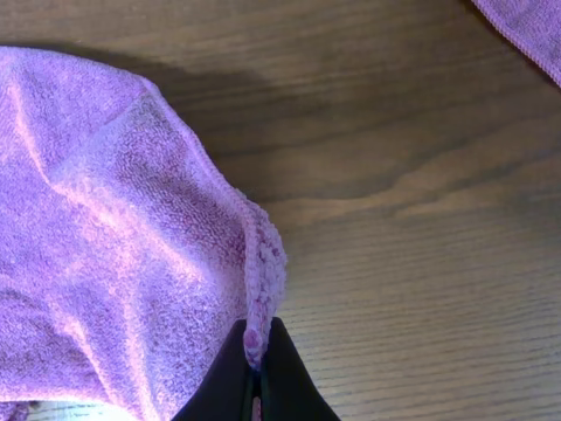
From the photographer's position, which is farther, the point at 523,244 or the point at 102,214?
the point at 523,244

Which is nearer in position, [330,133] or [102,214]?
[102,214]

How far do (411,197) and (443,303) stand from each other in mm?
63

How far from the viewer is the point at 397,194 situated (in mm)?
225

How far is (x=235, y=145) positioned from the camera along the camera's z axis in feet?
0.732

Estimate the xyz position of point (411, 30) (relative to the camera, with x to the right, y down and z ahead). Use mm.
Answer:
(78, -107, 230)

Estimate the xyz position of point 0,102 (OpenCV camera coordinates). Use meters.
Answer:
(-0.157, -0.061, 0.201)

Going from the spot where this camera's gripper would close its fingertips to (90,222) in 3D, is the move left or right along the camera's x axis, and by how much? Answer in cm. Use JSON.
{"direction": "left", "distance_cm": 9.6}

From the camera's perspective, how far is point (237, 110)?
0.736 feet

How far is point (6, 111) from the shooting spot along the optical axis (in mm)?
201

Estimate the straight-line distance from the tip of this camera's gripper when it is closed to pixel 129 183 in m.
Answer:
0.126

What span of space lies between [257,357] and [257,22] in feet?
0.682

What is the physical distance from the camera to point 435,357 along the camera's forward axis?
222mm

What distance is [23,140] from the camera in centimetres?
20.1

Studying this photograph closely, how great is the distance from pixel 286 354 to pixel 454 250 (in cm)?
17.7

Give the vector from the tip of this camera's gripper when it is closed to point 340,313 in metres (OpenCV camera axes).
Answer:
(0.041, 0.025, 0.126)

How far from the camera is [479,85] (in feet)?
0.755

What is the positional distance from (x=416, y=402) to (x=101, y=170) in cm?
21.6

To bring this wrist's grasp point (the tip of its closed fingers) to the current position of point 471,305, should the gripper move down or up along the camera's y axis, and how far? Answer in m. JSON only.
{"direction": "down", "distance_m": 0.020}

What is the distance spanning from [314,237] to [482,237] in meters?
0.096

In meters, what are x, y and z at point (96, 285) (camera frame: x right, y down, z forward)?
(-0.100, 0.041, 0.198)

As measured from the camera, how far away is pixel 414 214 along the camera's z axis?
22.5 centimetres

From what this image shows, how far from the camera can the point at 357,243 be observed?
0.223m

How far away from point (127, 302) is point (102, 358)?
3.2cm

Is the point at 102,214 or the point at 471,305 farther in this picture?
the point at 471,305
